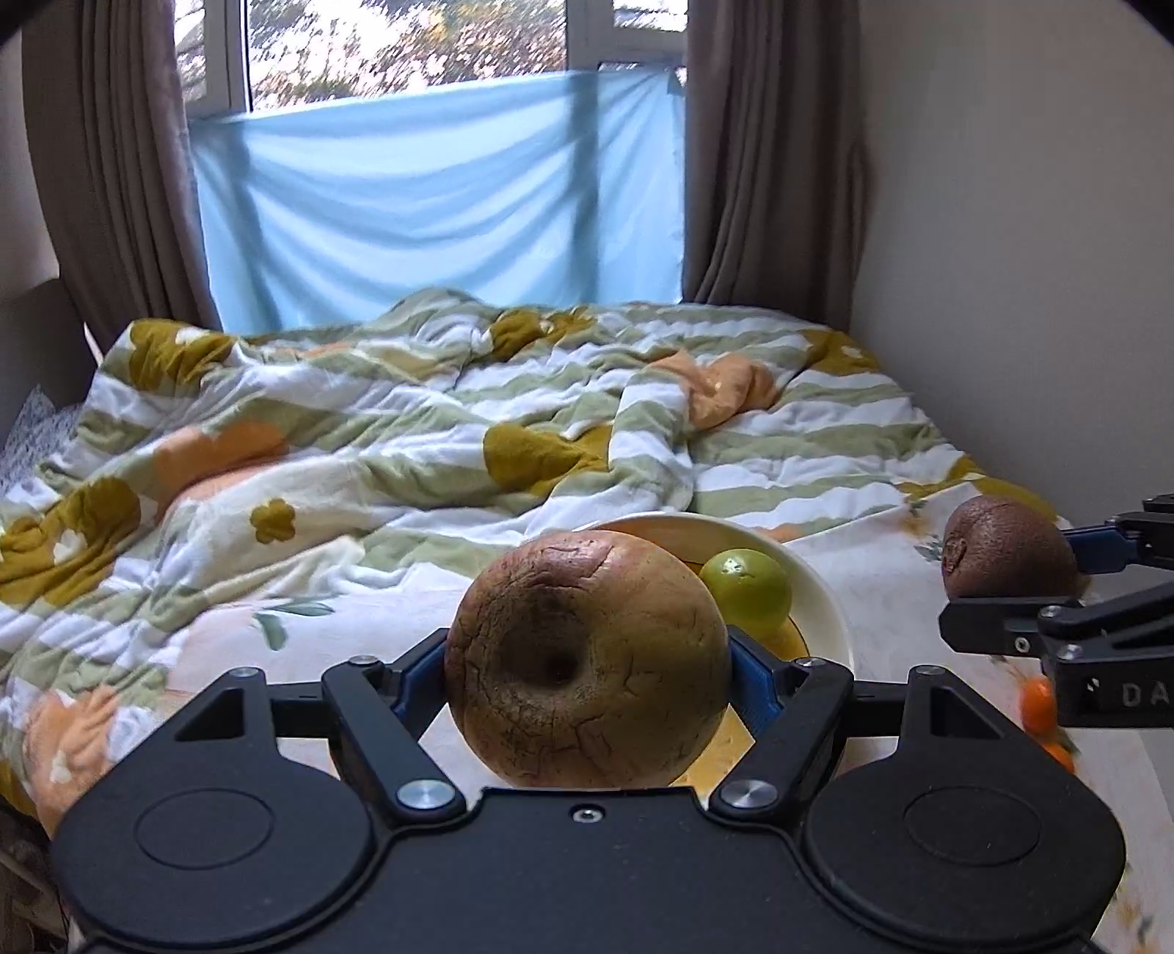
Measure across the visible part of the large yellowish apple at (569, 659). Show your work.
Actual size ≈ 6.2 cm
Opposite edges: (445, 659), (728, 659)
Apparent size = 728 − 445 = 283 px
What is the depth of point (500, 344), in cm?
101.0
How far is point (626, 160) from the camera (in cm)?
118.0
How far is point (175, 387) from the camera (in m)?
0.743
